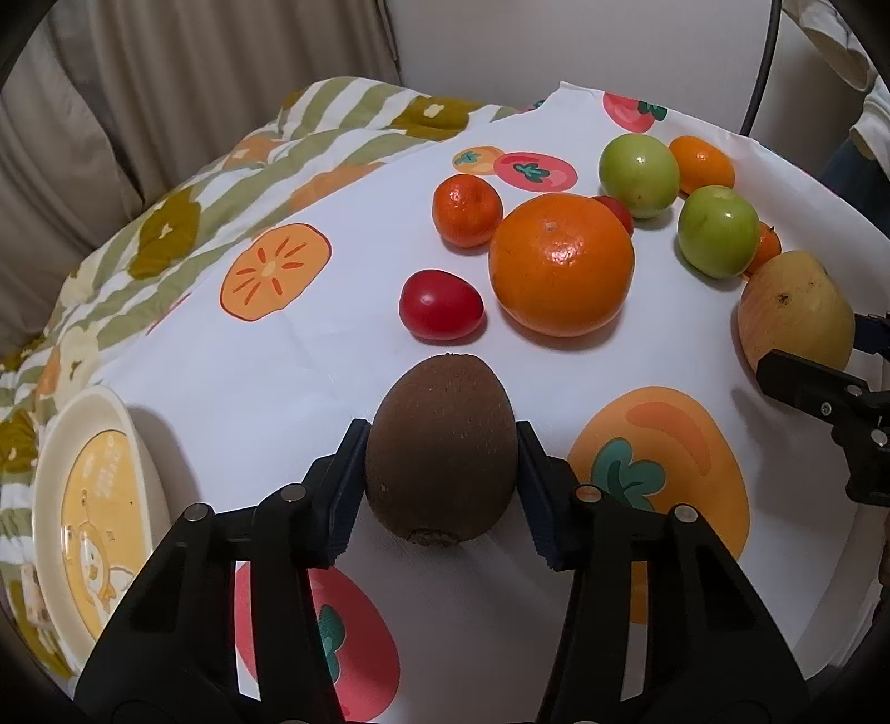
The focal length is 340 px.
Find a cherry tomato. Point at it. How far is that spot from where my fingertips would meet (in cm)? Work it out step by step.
Where the fingertips would meet: at (440, 431), depth ≈ 13.1 cm
Cherry tomato: at (439, 307), depth ≈ 13.7 cm
Forward = object depth - fingertip depth = 13.7 - 13.1 = 0.6 cm
Right of the fingertips ≈ -0.1 cm
Down from the fingertips ≈ -4.9 cm
Straight-line distance = √(forward² + right² + down²) = √(0.6² + (-0.1)² + (-4.9)²) = 4.9 cm
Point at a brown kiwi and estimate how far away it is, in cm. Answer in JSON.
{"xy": [439, 478], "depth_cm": 8.4}
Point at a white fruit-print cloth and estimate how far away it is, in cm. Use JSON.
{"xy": [312, 356], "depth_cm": 15.5}
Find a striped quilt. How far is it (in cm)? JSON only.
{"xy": [184, 222], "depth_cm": 56.1}
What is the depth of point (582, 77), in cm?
58.3
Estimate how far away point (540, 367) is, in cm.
13.9
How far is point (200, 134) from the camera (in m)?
0.763
